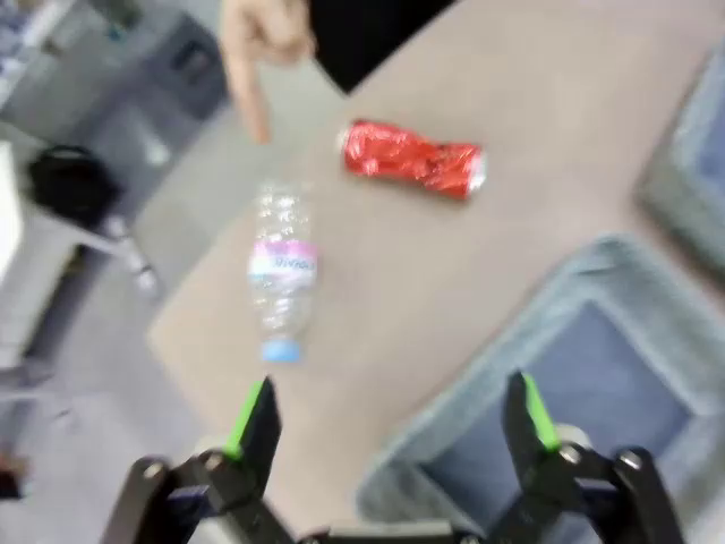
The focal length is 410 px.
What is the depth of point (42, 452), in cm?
160.9
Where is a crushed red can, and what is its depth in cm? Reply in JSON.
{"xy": [378, 150], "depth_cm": 34.6}
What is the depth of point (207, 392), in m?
0.40
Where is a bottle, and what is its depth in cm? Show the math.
Location: (283, 261)
Edge pixels: (282, 184), (282, 360)
Size in the image = 360 − 184 = 176 px
True size ≈ 15.9 cm
Depth = focal length × true size ÷ size in the image = 410 × 15.9 ÷ 176 = 37.0 cm
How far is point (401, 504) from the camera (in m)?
0.30
